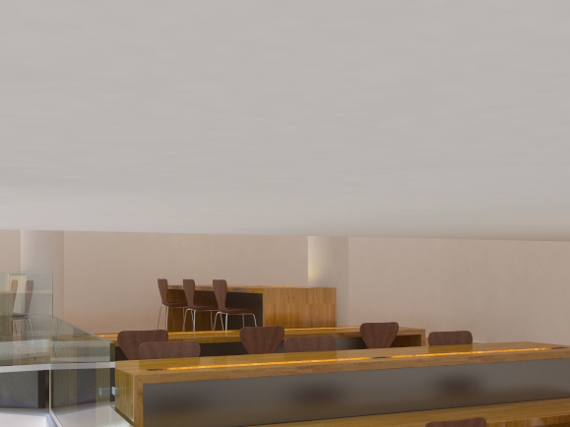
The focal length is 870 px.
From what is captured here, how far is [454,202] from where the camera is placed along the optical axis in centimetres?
150

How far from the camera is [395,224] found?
219cm

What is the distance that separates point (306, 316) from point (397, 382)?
330 cm

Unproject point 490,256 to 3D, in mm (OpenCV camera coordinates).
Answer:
(2179, 451, 9124)

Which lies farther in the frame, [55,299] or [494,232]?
[55,299]

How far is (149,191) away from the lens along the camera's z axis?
1.33 metres

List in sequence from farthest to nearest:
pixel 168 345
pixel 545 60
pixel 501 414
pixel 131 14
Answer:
pixel 168 345, pixel 501 414, pixel 545 60, pixel 131 14

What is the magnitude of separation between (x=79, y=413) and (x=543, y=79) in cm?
536

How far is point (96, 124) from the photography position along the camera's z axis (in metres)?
0.74

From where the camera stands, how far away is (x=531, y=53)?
0.49m

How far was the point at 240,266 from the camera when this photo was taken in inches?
473

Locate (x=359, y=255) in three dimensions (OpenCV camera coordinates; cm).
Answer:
(101, 56, 1171)

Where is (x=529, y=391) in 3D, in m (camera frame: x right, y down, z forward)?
(1.58, 1.15, 5.49)

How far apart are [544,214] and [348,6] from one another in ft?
4.90

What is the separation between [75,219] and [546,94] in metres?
1.56

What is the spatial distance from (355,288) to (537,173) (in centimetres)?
1078

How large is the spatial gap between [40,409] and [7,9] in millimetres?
7524

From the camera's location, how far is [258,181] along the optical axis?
118 cm

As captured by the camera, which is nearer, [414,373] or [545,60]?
[545,60]

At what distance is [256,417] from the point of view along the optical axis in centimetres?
471

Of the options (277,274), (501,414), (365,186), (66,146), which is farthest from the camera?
(277,274)

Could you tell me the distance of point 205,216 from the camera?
191 centimetres

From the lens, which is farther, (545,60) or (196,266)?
(196,266)
